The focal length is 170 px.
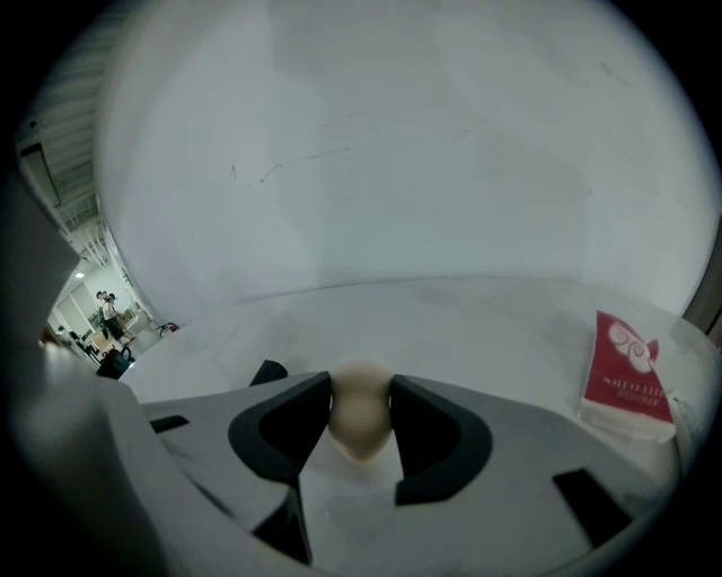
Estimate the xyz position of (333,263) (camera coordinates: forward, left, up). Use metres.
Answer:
(0.238, 0.038, 0.035)

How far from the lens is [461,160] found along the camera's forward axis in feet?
0.432

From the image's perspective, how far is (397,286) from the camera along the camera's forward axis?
0.696 ft

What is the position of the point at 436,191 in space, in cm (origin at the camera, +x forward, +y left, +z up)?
(15.6, -8.0, 10.2)

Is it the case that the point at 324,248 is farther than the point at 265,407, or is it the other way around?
the point at 324,248

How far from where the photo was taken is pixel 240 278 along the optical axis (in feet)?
1.039

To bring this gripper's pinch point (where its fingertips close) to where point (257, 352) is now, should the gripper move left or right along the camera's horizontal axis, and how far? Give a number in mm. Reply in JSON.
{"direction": "left", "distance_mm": 108}

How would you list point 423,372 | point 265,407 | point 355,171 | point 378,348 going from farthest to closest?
point 355,171, point 378,348, point 423,372, point 265,407

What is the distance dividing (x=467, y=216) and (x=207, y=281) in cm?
58.0

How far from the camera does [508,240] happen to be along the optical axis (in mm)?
155

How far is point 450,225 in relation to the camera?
0.170 m

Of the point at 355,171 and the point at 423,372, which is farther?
the point at 355,171

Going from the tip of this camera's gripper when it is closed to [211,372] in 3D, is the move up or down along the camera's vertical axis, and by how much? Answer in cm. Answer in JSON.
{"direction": "down", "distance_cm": 4.7}

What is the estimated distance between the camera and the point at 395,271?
0.717 feet

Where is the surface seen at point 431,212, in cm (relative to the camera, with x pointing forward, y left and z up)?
(17.0, -7.9, 8.3)

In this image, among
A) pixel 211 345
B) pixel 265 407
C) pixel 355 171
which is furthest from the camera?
pixel 211 345

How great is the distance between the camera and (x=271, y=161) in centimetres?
17.8

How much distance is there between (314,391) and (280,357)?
96 mm

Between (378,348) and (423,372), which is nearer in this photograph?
(423,372)

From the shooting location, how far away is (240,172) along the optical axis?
0.634 feet

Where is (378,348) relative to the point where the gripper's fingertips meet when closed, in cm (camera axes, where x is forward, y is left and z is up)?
(3.8, -2.3, -0.2)

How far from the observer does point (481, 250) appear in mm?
172

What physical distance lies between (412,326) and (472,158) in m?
0.181

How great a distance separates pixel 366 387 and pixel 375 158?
0.207m

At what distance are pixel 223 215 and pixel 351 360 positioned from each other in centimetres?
32.0

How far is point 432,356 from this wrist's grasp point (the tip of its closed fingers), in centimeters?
6.9

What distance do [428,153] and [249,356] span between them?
0.288 meters
